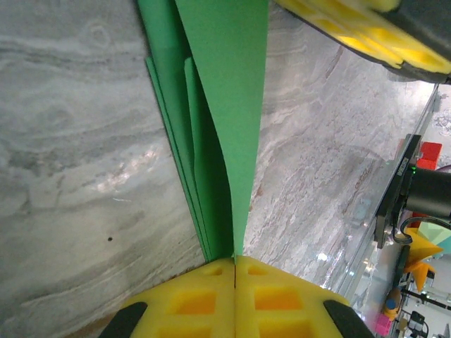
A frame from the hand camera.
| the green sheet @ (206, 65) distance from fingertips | 0.066 metres |
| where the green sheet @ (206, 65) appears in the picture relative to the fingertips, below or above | above |
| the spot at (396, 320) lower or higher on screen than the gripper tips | lower |
